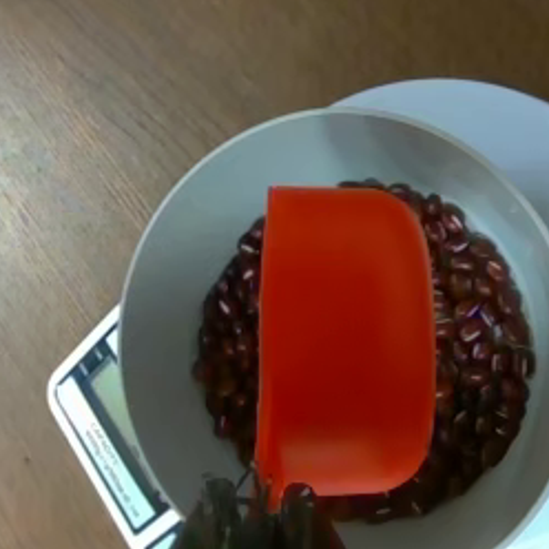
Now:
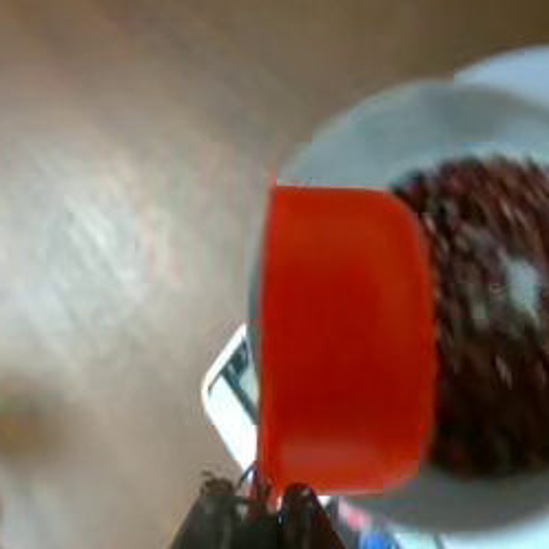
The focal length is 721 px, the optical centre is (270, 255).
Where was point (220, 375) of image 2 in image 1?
[71, 372]
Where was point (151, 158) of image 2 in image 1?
[4, 118]
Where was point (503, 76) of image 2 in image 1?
[416, 102]
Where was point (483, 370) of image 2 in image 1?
hidden
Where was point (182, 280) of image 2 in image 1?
[31, 260]
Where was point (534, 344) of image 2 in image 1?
hidden
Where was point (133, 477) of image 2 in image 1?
out of view
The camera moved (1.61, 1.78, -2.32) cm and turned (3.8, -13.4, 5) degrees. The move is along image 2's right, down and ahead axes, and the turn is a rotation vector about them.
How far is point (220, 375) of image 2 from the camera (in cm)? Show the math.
Match in image 1: (71, 372)
Lens distortion: small
With the camera's turn undone = (71, 372) rotated by (-3.8, 13.4, -5) degrees = (255, 426)
Parallax in y = 426 − 375 = 51 px
Pixels from centre = 426 − 255 = 171 px
Depth = (focal length × move down − pixels from centre × move ahead) ÷ parallax = (721 × 1.78 − 171 × (-2.32)) ÷ 51 = (1283.38 − (-396.72)) ÷ 51 = 1680.1 ÷ 51 = 32.9 cm
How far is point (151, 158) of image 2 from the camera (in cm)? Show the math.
Match in image 1: (4, 118)
Lens distortion: small
With the camera's turn undone = (4, 118) rotated by (-3.8, 13.4, -5) degrees = (177, 188)
Parallax in y = 188 − 158 = 30 px
Pixels from centre = 188 − 255 = -67 px
Depth = (focal length × move down − pixels from centre × move ahead) ÷ parallax = (721 × 1.78 − (-67) × (-2.32)) ÷ 30 = (1283.38 − 155.44) ÷ 30 = 1127.94 ÷ 30 = 37.6 cm
